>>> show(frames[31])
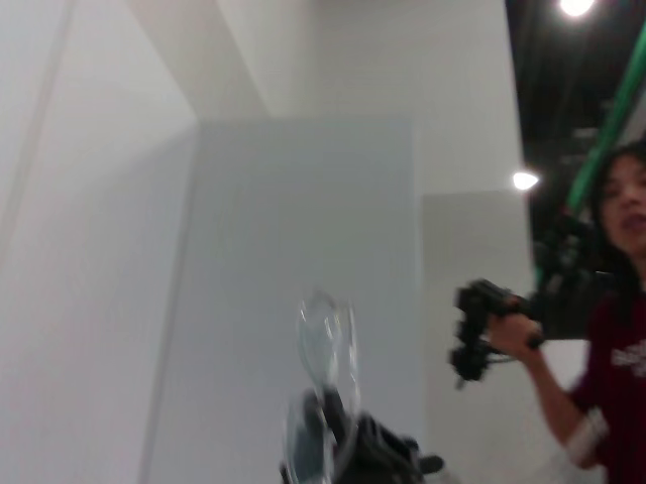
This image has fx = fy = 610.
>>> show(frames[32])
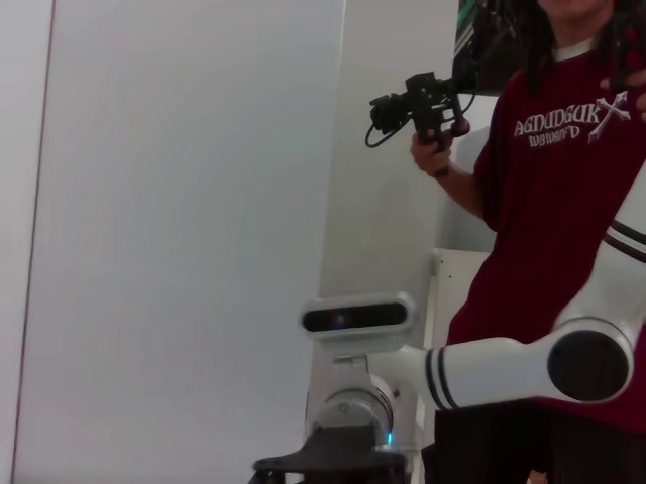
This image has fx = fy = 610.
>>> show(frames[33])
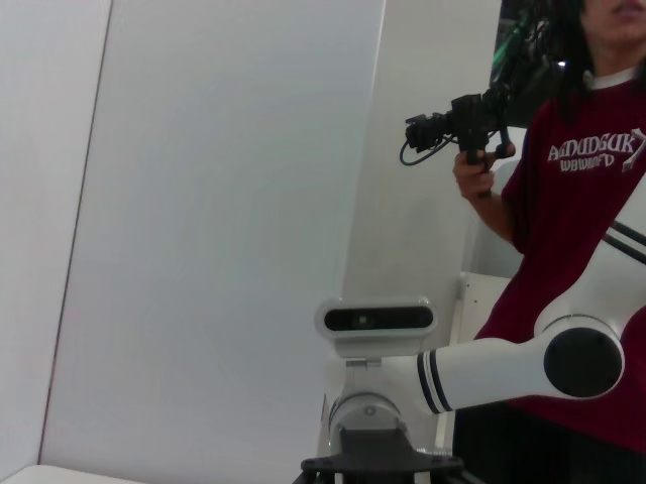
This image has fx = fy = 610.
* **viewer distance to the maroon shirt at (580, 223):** 1.008 m
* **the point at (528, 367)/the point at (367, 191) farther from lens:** the point at (367, 191)
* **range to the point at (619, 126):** 0.978 m
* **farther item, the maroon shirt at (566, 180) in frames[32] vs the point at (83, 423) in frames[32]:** the maroon shirt at (566, 180) in frames[32]
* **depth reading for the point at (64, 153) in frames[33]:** 0.810 m
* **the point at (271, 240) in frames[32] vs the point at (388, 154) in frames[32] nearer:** the point at (271, 240) in frames[32]
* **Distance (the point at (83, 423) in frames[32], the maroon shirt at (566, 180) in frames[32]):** 0.817 m
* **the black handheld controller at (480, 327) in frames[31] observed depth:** 1.031 m
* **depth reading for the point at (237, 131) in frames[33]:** 0.876 m
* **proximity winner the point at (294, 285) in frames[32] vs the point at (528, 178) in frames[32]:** the point at (294, 285) in frames[32]
